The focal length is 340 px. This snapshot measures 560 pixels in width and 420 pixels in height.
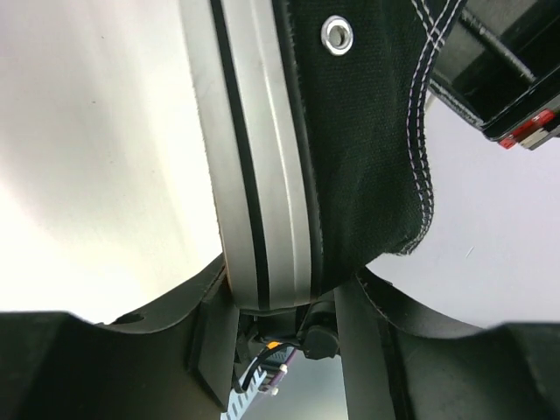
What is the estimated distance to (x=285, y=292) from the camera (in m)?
0.09

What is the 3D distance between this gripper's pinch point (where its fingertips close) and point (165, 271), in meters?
0.18

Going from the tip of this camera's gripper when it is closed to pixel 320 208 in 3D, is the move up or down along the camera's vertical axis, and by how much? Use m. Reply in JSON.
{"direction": "up", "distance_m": 0.020}

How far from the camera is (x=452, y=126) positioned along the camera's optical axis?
508mm

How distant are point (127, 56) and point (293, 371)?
0.44m

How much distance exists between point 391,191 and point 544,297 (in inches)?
24.95

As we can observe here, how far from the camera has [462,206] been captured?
0.56 m

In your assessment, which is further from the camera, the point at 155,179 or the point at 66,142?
the point at 155,179

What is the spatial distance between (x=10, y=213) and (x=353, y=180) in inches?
8.06

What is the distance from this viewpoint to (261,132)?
0.254 ft

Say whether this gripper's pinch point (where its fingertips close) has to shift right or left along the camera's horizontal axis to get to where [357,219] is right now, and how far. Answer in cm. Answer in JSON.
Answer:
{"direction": "right", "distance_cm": 2.0}

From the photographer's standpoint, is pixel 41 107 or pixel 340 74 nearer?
pixel 340 74

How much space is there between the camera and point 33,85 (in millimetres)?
207

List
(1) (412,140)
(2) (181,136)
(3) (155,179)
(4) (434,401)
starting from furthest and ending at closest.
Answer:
(2) (181,136) → (3) (155,179) → (1) (412,140) → (4) (434,401)

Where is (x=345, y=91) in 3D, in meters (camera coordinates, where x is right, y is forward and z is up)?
(0.015, 0.083, 0.029)

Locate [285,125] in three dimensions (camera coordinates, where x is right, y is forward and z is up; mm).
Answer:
(0, 78, 19)

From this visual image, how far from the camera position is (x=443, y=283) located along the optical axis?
632mm

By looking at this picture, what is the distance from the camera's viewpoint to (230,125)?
0.08 meters

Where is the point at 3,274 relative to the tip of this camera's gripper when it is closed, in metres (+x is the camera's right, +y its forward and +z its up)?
(-0.160, 0.042, -0.017)

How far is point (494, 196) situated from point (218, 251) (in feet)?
1.43

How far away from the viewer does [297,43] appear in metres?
0.07

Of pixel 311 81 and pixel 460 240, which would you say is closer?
pixel 311 81

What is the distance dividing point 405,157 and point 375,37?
36mm

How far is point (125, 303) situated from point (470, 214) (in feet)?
1.72

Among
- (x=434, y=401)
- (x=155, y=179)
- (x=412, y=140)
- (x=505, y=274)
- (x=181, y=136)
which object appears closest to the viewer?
(x=434, y=401)

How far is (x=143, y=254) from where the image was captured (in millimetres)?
274

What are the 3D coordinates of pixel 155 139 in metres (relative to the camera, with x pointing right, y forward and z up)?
(-0.109, 0.288, 0.060)
